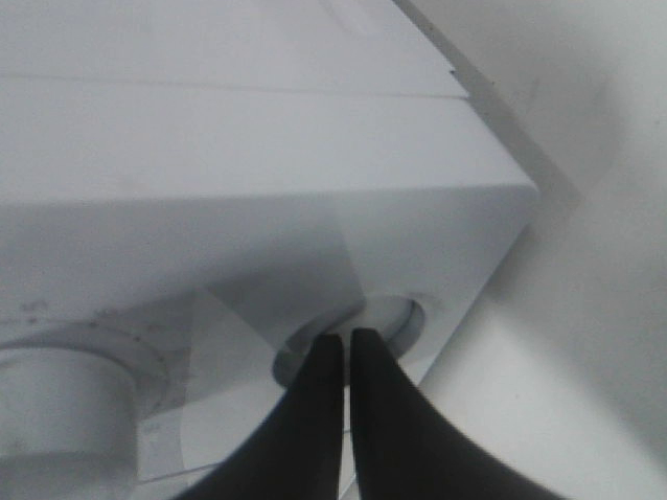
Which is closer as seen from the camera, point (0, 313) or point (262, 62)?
point (0, 313)

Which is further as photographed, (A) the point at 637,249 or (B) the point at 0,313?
(A) the point at 637,249

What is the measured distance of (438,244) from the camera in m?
0.099

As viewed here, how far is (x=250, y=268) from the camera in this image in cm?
8.5

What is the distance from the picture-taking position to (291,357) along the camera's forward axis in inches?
4.31

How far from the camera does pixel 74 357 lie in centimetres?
8.4

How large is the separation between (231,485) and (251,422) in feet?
0.206

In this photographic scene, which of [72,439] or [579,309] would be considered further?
[579,309]

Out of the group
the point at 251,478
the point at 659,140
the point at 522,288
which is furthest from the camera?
the point at 522,288

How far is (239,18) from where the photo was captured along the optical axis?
11.8 centimetres

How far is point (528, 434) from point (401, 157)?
0.082m

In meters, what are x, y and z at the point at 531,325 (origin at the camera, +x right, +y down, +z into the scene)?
(0.049, 0.019, 0.130)

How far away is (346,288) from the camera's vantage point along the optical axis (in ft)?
0.323

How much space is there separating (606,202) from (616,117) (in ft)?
0.057

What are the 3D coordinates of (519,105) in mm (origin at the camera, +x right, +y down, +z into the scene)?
(46, -36, 130)

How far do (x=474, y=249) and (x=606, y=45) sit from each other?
0.051 m

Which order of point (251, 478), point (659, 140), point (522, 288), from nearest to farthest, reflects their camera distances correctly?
point (251, 478) < point (659, 140) < point (522, 288)

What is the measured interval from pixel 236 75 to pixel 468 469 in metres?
0.078

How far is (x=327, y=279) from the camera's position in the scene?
9.5cm

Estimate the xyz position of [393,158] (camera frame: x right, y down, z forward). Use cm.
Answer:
(1.1, -1.7, 9.4)

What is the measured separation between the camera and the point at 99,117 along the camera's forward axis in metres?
0.080

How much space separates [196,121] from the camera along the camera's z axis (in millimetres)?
86

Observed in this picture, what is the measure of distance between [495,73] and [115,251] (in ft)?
0.353
